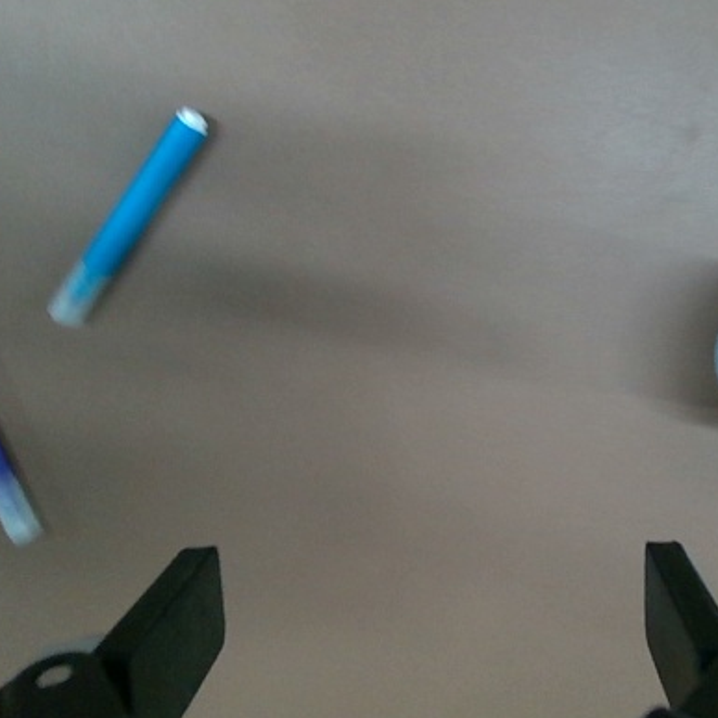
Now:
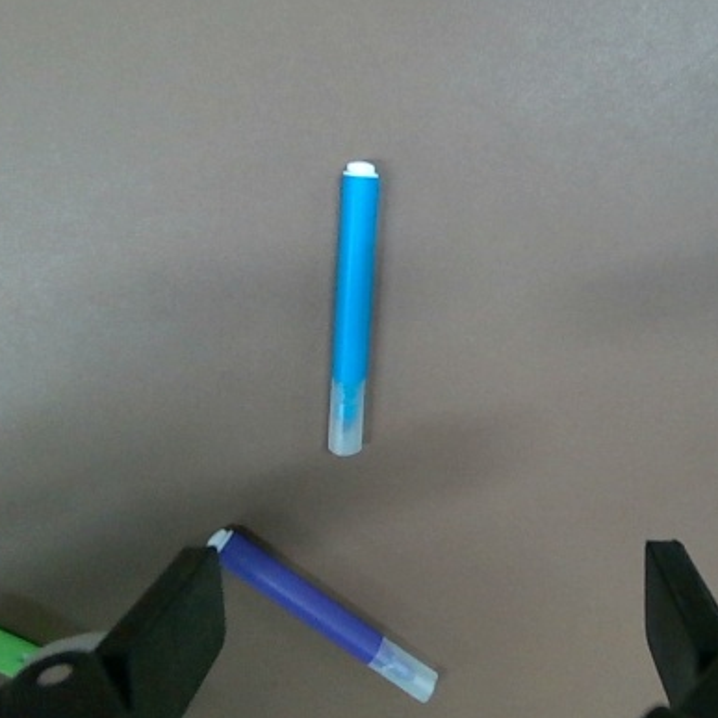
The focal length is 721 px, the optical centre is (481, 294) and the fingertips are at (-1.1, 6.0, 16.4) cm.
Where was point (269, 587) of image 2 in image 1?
out of view
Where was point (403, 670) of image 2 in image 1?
[11, 507]
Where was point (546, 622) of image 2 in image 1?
[147, 539]
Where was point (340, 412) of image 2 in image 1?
[73, 286]
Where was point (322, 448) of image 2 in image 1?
[44, 303]
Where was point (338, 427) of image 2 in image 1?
[65, 297]
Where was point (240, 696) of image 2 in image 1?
out of view
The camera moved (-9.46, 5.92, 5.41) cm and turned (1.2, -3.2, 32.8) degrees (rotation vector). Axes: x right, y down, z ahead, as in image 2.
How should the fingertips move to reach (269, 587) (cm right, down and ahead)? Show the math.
In image 1: out of view, so can't triangulate
Depth ≈ 33.4 cm
Right of the camera = (x - centre x) · depth / focal length = (269 - 481) · 33.4 / 721 = -9.8 cm
Down from the camera = (y - centre y) · depth / focal length = (587 - 294) · 33.4 / 721 = 13.6 cm
From the fingertips = (right, down, depth) - fingertips = (-9.8, 13.6, 33.4) - (-1.1, 6.0, 16.4) = (-8.7, 7.6, 17.0) cm
If I closed now, would that point be between the fingertips? no
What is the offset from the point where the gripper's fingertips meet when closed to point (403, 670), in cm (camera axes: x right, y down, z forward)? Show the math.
In image 1: (11, 507)
Lens distortion: small
With the camera's turn undone = (11, 507) rotated by (-1.2, 3.2, -32.8) degrees = (248, 723)
Disparity in x = 248 - 403 = -155 px
Pixels from centre = 248 - 481 = -233 px
Depth = (focal length · move right - pixels from centre · move ahead) / disparity = (721 · (-9.46) - (-233) · 5.41) / (-155) = (-6820.66 - (-1260.53)) / (-155) = -5560.13 / (-155) = 35.9 cm
Right of the camera ≈ -3.9 cm
Down from the camera ≈ 18.9 cm
From the fingertips = (right, down, depth) - fingertips = (-3.9, 18.9, 35.9) - (-1.1, 6.0, 16.4) = (-2.8, 12.9, 19.5) cm
If I closed now, would that point be between the fingertips? no
